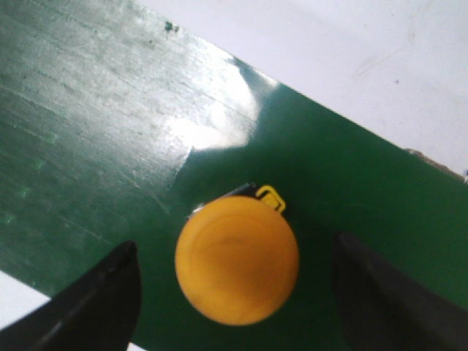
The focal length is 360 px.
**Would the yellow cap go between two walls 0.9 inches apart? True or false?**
False

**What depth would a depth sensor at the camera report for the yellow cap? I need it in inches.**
Depth: 4.5 inches.

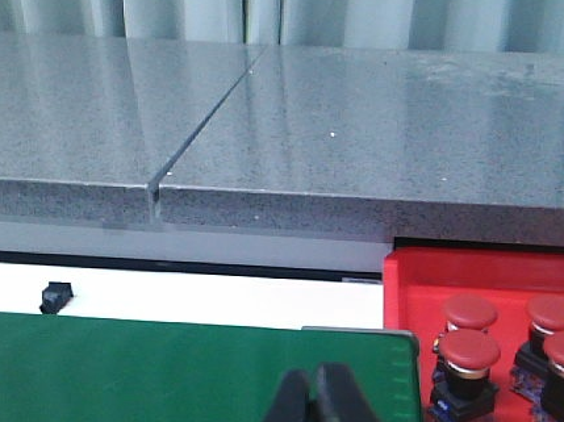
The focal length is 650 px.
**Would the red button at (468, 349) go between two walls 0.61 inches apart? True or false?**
False

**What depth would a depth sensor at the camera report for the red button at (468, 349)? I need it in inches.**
Depth: 16.2 inches.

